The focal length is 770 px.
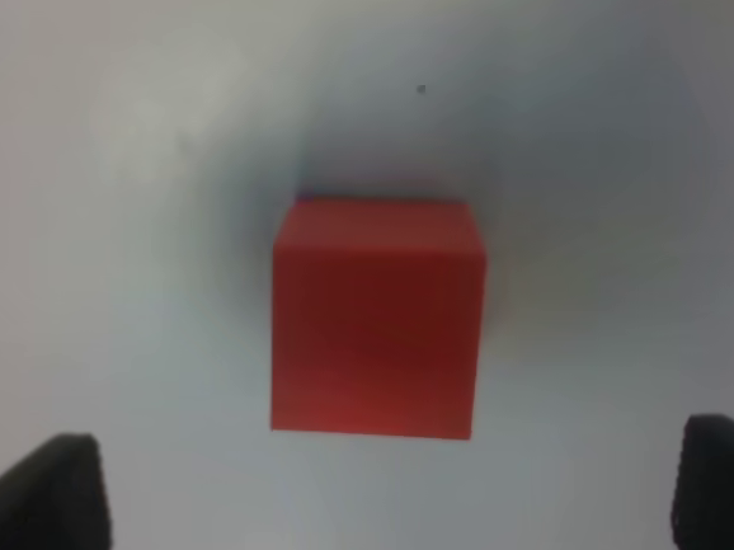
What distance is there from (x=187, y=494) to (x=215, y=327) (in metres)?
0.040

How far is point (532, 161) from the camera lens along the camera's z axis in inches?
6.02

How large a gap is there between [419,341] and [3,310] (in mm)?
88

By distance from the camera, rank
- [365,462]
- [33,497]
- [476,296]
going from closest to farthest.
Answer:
[33,497] < [476,296] < [365,462]

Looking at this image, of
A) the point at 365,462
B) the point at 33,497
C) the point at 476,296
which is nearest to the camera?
the point at 33,497

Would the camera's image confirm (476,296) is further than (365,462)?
No

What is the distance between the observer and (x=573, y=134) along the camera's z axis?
0.152 metres

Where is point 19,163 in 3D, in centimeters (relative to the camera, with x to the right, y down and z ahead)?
(-6.7, -2.2, 15.1)

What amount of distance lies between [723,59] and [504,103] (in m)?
0.041

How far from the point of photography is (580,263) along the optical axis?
15.9 centimetres

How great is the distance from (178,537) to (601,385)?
10.0 centimetres

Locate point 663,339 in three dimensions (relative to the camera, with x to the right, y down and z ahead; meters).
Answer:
(0.062, 0.014, 0.164)

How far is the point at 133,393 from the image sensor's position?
16.6 centimetres

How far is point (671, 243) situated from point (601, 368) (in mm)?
30

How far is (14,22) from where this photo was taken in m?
0.142

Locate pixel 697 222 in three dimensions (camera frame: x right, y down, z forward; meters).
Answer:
(0.066, -0.010, 0.157)

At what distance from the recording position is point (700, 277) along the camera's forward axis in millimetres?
161

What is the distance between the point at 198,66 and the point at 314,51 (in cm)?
2.2

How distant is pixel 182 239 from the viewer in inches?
6.17

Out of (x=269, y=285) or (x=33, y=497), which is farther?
(x=269, y=285)

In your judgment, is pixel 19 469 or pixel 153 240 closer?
pixel 19 469

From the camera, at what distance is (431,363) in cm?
13.2

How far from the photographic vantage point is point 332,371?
0.435 feet
